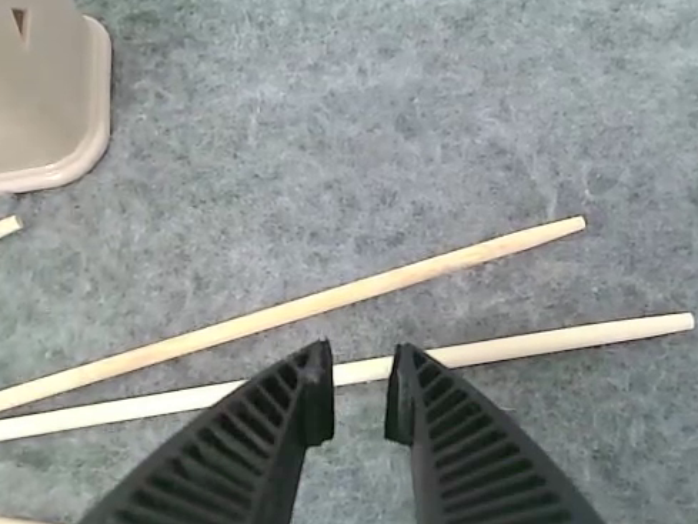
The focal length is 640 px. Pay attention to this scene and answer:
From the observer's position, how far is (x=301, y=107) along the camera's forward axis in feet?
0.699

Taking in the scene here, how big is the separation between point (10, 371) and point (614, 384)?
166 mm

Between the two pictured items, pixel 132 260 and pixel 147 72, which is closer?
pixel 132 260

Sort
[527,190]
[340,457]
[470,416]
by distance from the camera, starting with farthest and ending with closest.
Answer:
[527,190] > [340,457] > [470,416]

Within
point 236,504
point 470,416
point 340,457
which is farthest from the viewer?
point 340,457

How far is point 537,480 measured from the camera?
9.4 cm

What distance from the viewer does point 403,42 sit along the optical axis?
21.8cm

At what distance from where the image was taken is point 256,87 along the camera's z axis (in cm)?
21.9

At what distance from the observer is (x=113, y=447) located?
17.5 cm

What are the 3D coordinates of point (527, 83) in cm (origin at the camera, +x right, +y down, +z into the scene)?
(5.7, -5.7, 20.4)

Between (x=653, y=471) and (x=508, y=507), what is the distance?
86 millimetres

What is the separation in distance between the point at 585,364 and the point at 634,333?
0.015 metres

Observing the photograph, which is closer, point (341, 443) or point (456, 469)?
point (456, 469)

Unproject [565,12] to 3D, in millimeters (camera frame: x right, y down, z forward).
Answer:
(73, -84, 214)

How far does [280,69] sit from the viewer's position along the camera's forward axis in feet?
0.725

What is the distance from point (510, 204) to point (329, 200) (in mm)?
55

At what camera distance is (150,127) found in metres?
0.218

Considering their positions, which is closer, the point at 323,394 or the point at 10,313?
the point at 323,394

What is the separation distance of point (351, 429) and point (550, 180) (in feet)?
0.303

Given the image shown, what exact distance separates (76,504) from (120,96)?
131mm

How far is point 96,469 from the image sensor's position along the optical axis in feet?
0.569

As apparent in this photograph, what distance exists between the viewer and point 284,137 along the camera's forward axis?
0.209 metres

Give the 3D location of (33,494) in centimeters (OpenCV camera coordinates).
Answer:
(-8.2, 6.1, 17.3)
